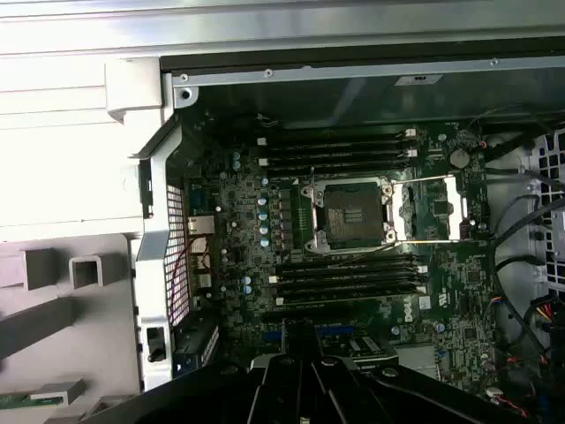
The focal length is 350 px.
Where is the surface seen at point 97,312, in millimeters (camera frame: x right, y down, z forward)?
(-192, 98, 364)

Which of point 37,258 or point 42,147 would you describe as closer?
point 37,258

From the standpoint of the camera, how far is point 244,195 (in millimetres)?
355

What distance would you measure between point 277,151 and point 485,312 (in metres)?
0.27

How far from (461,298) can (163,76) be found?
342 mm

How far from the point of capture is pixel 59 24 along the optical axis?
0.37m

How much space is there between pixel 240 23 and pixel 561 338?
45.2 centimetres

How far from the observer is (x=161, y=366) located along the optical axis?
202 millimetres

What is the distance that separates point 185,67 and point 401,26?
0.28 m

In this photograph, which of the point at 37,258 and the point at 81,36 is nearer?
the point at 37,258

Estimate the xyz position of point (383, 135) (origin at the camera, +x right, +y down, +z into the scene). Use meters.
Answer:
(0.105, -0.085, 0.357)

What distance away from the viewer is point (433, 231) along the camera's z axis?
0.36 meters

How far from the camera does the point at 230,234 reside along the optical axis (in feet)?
1.16

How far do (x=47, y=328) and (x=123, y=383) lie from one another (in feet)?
0.32

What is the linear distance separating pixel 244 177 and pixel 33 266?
221mm

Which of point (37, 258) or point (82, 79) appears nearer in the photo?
point (37, 258)

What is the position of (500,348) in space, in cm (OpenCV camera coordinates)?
(22.8, 13.5, 36.0)

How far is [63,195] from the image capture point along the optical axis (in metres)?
0.37

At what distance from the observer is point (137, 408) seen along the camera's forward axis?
8.6cm

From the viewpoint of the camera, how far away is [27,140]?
0.37 meters

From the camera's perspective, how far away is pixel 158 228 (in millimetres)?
218
